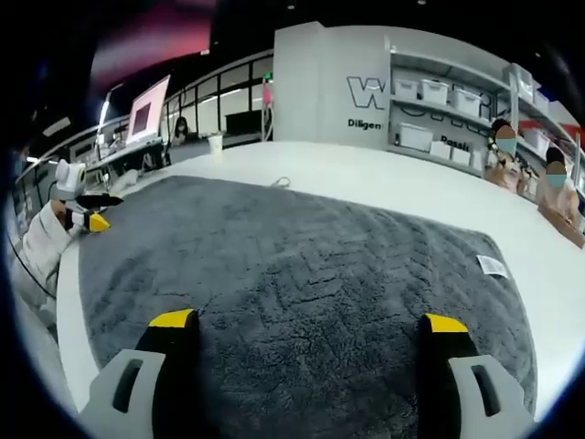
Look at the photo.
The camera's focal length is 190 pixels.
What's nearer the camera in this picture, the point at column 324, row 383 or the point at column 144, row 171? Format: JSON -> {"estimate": "point at column 324, row 383"}
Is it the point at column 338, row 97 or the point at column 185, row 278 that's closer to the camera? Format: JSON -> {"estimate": "point at column 185, row 278"}
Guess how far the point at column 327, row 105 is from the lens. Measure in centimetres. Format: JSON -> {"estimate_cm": 232.1}
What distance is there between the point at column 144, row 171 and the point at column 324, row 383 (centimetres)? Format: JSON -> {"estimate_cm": 85.4}
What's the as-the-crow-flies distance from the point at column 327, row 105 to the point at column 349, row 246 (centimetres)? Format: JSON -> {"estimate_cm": 277.5}
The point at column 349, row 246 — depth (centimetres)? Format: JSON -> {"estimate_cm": 17.9}
